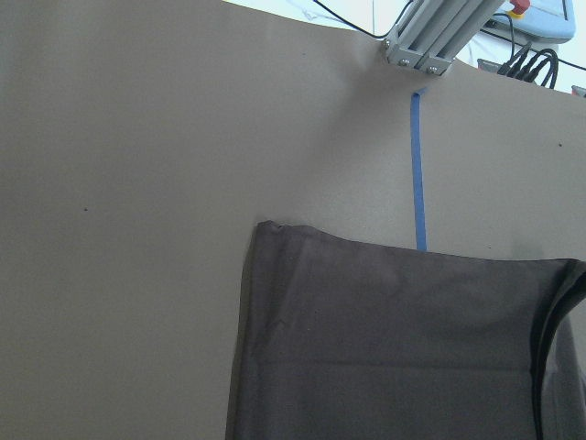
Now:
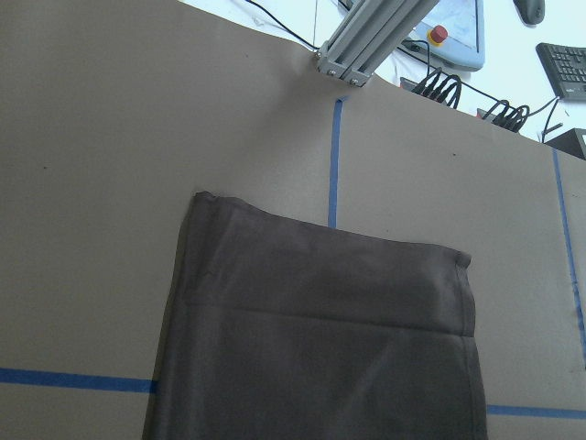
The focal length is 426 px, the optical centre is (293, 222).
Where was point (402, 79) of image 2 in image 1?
[480, 61]
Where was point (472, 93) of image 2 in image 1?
[567, 68]
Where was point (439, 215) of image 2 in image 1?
[551, 223]
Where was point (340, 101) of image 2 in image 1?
[417, 94]
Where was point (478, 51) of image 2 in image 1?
[566, 18]
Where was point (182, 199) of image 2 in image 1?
[243, 232]
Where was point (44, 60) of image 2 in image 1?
[77, 86]
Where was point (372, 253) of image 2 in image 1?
[474, 278]
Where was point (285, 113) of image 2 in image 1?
[353, 116]
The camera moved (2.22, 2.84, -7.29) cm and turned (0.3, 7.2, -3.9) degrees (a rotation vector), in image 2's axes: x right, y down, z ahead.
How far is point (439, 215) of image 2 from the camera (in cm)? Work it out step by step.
Match in image 1: (551, 223)
Lens distortion: small
Without the rotation = (551, 223) rotated by (-0.3, -7.2, 3.9) degrees = (482, 240)
Shift in x = 482 - 439 = 43 px
Pixels from centre = 482 - 293 = 189 px
Depth = (focal length * move right - pixels from centre * move ahead) / shift = (426 * 2.22 - 189 * (-7.29)) / 43 = (945.72 - (-1377.81)) / 43 = 2323.53 / 43 = 54.0 cm
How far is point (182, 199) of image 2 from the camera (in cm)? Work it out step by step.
Match in image 1: (243, 232)
Lens distortion: small
Without the rotation = (243, 232) rotated by (-0.3, -7.2, 3.9) degrees = (187, 229)
Shift in y = 229 - 199 = 30 px
Pixels from centre = 229 - 222 = 7 px
Depth = (focal length * move down - pixels from centre * move ahead) / shift = (426 * 2.84 - 7 * (-7.29)) / 30 = (1209.84 - (-51.03)) / 30 = 1260.87 / 30 = 42.0 cm
